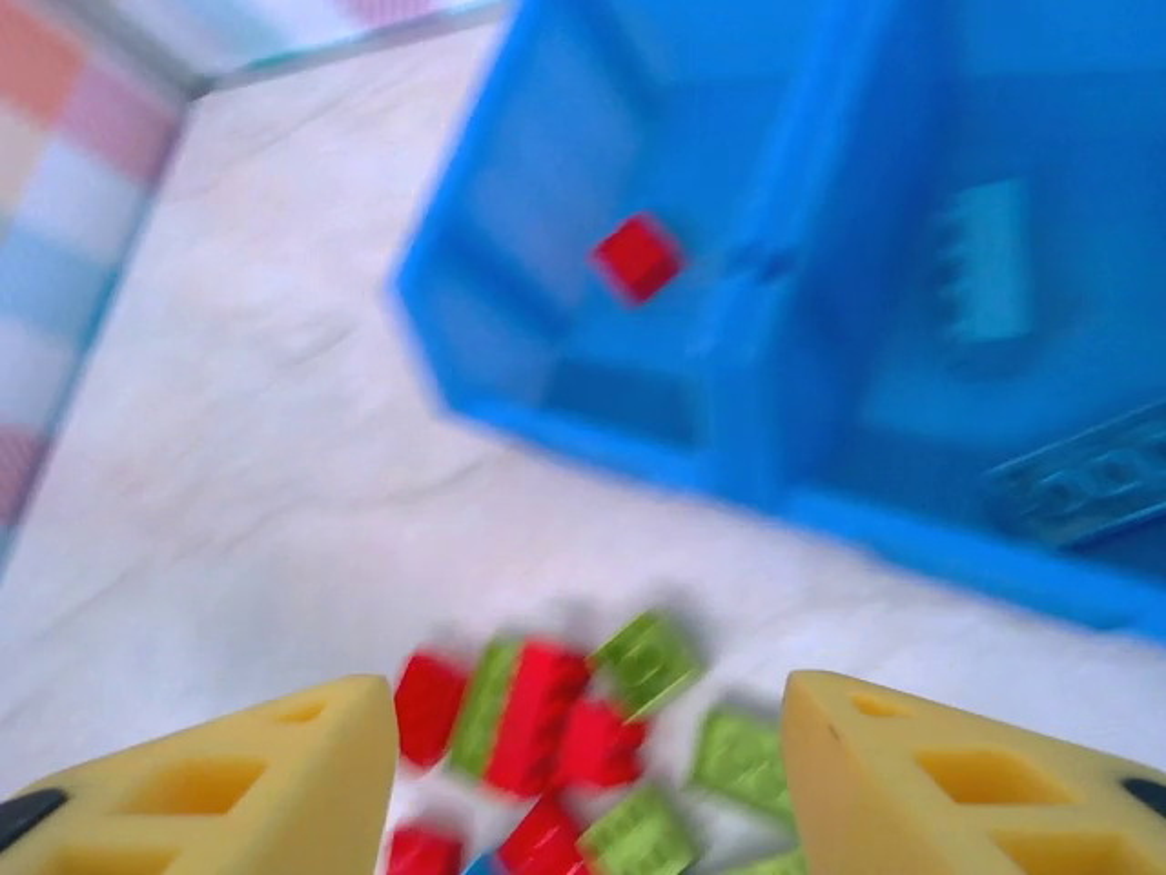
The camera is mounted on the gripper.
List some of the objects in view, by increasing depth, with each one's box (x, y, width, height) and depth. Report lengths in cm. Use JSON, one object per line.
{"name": "blue toy brick", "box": [987, 403, 179, 144], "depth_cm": 23.1}
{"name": "blue plastic bin", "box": [395, 0, 771, 638], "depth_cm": 24.1}
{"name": "blue toy brick", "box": [935, 179, 100, 197], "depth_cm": 25.7}
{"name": "green toy brick", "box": [579, 786, 119, 89], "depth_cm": 27.1}
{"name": "green toy brick", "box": [690, 707, 103, 115], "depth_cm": 27.2}
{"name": "red toy brick", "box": [554, 700, 93, 89], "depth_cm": 27.7}
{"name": "green toy brick", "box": [592, 611, 111, 107], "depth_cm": 28.8}
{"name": "red toy brick", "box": [485, 642, 105, 156], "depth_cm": 29.5}
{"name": "green toy brick", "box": [450, 640, 71, 140], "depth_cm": 32.8}
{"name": "red toy brick", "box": [395, 651, 73, 118], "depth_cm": 33.2}
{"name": "red toy brick", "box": [594, 213, 87, 91], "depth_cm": 34.9}

